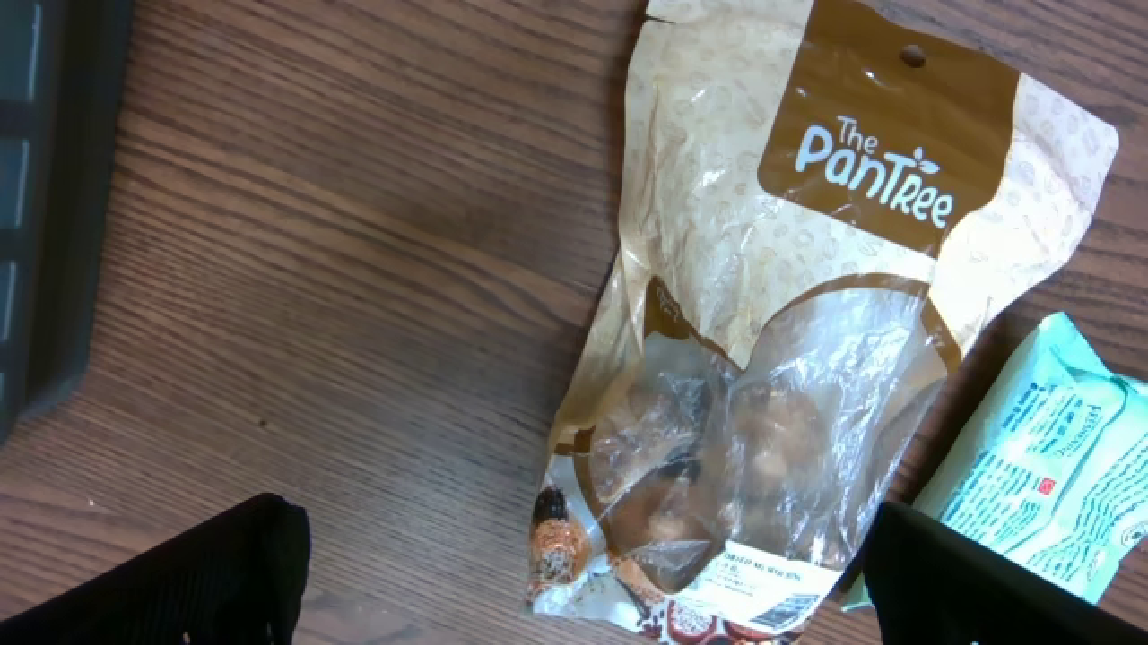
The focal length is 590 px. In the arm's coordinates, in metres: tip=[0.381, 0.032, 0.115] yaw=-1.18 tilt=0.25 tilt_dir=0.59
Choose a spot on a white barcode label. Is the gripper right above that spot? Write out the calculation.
White barcode label: pixel (763, 590)
Where the gripper would land: (589, 353)
Gap right in the picture: about 0.058 m
Gap up in the picture: about -0.069 m
Picture right, in the arm's axes = (cos(yaw), sin(yaw)) = (cos(-1.18), sin(-1.18)) = (0.381, -0.925)
Picture up, in the arm's axes = (-sin(yaw), cos(yaw)) = (0.925, 0.381)
Move = gap right * picture right + gap up * picture up = 0.058 * (0.381, -0.925) + (-0.069) * (0.925, 0.381) = (-0.042, -0.080) m
Goal = tip + move = (0.381, 0.032) + (-0.042, -0.080) = (0.339, -0.048) m
Distance to move = sqrt((-0.042)^2 + (-0.080)^2) = 0.090 m
Lined up (within 0.02 m)? 0.090 >= 0.02, so no
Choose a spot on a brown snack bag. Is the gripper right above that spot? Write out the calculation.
Brown snack bag: pixel (863, 185)
Where the gripper would land: (589, 353)
Gap right in the picture: about 0.076 m
Gap up in the picture: about 0.058 m
Picture right, in the arm's axes = (cos(yaw), sin(yaw)) = (cos(-1.18), sin(-1.18)) = (0.381, -0.925)
Picture up, in the arm's axes = (-sin(yaw), cos(yaw)) = (0.925, 0.381)
Move = gap right * picture right + gap up * picture up = 0.076 * (0.381, -0.925) + 0.058 * (0.925, 0.381) = (0.083, -0.048) m
Goal = tip + move = (0.381, 0.032) + (0.083, -0.048) = (0.464, -0.016) m
Distance to move = sqrt(0.083^2 + (-0.048)^2) = 0.096 m
Lined up (within 0.02 m)? 0.096 >= 0.02, so no
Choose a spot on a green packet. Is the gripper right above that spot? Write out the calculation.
Green packet: pixel (1037, 484)
Where the gripper would land: (589, 353)
Gap right in the picture: about 0.147 m
Gap up in the picture: about -0.036 m
Picture right, in the arm's axes = (cos(yaw), sin(yaw)) = (cos(-1.18), sin(-1.18)) = (0.381, -0.925)
Picture up, in the arm's axes = (-sin(yaw), cos(yaw)) = (0.925, 0.381)
Move = gap right * picture right + gap up * picture up = 0.147 * (0.381, -0.925) + (-0.036) * (0.925, 0.381) = (0.023, -0.150) m
Goal = tip + move = (0.381, 0.032) + (0.023, -0.150) = (0.404, -0.118) m
Distance to move = sqrt(0.023^2 + (-0.150)^2) = 0.152 m
Lined up (within 0.02 m)? 0.152 >= 0.02, so no
